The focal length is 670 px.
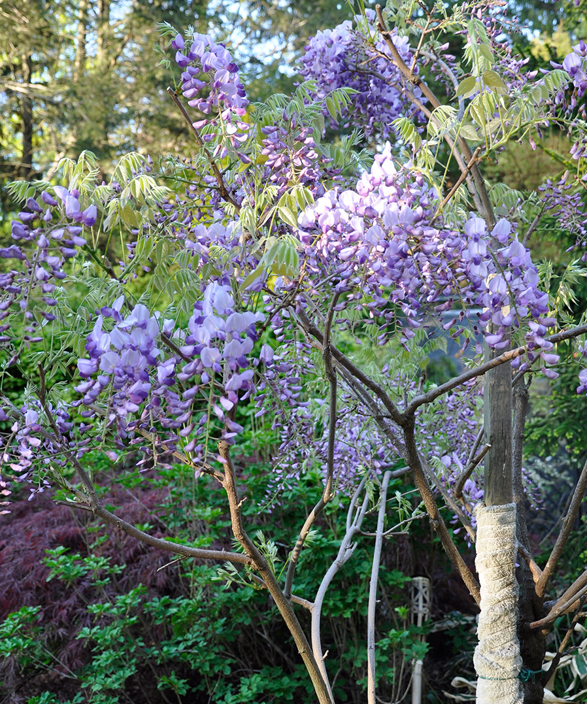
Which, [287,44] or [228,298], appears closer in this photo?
[228,298]

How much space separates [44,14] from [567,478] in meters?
8.84

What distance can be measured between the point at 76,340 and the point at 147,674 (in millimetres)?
2176

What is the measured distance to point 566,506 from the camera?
4067 mm

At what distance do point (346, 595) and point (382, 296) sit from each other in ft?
6.04

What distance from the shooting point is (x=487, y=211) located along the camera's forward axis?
5.41 feet

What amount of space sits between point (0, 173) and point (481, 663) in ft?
32.7

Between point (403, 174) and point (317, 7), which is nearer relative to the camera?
point (403, 174)

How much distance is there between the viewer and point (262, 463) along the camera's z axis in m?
3.20

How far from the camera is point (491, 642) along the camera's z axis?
1508 mm

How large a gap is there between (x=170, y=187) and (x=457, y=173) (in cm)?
238

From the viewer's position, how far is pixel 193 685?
288 cm

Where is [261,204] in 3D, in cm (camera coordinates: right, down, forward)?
(-6, -26, 121)

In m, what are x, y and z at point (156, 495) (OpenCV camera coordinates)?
(-0.69, 0.72, 3.32)

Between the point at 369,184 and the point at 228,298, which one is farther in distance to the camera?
the point at 369,184

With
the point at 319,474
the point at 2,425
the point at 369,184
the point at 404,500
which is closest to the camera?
the point at 369,184

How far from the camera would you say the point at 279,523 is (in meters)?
3.08

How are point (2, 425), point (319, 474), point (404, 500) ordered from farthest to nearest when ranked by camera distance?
1. point (319, 474)
2. point (404, 500)
3. point (2, 425)

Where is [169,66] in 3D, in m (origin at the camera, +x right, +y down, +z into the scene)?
(-0.24, -0.55, 1.31)

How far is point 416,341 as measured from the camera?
2.06 metres

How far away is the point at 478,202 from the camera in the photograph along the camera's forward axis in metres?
1.72

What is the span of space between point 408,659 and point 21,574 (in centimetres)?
174

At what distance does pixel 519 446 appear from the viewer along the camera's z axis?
1.81 m
